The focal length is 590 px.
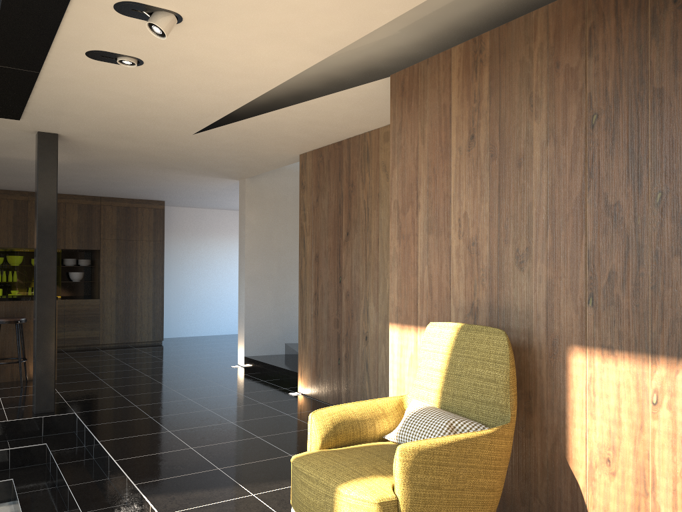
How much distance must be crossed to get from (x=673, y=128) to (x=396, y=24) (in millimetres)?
2093

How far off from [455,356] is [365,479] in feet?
2.82

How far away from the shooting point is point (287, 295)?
8.69m

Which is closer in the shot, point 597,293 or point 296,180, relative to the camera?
point 597,293

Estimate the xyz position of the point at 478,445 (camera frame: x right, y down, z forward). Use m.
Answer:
(0.59, 0.78, 2.54)

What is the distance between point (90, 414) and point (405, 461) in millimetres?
4239

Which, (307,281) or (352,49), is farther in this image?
(307,281)

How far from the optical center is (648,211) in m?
2.48

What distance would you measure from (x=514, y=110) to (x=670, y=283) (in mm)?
1196

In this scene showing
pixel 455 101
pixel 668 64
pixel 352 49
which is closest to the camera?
pixel 668 64

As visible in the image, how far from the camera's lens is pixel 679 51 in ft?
7.83

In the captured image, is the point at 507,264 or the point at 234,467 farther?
the point at 234,467

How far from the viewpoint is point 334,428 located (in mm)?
2918

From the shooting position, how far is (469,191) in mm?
3356

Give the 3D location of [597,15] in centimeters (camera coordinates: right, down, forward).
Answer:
(117, -113, 269)

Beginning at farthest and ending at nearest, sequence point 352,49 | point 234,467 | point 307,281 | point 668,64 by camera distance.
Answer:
1. point 307,281
2. point 352,49
3. point 234,467
4. point 668,64

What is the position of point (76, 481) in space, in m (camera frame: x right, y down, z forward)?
(-1.93, 1.59, 4.33)

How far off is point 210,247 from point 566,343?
10.5 m

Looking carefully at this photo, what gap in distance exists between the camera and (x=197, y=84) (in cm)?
420

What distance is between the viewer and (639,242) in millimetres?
2513

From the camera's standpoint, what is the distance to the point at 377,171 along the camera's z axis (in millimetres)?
5458

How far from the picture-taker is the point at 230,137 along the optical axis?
587 cm

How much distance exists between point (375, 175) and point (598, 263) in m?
3.04
